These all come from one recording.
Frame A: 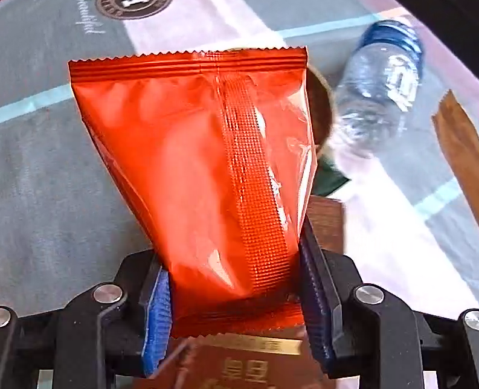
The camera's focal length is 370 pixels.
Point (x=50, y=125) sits 0.25 m from the camera.
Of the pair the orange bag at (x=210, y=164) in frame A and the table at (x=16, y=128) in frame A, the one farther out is the table.
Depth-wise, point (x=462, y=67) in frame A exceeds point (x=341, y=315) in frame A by 0.28 m.
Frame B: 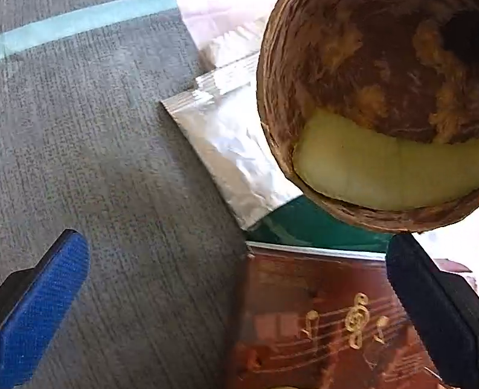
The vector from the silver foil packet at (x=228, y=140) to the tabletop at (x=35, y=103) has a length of 0.09 m.
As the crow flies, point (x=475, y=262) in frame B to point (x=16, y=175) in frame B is 0.22 m.
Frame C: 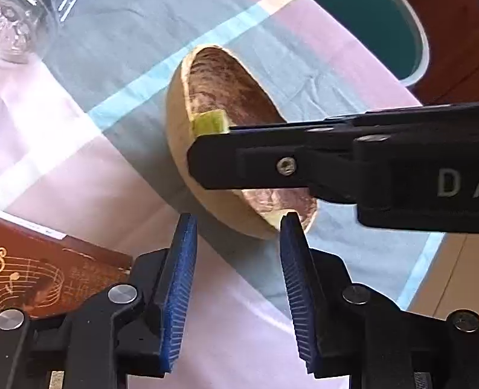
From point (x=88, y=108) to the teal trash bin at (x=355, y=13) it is 0.43 m.
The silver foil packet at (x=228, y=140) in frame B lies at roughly 0.15 m from the camera.
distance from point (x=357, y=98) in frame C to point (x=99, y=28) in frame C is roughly 0.19 m
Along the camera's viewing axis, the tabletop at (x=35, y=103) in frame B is 0.15 m out.
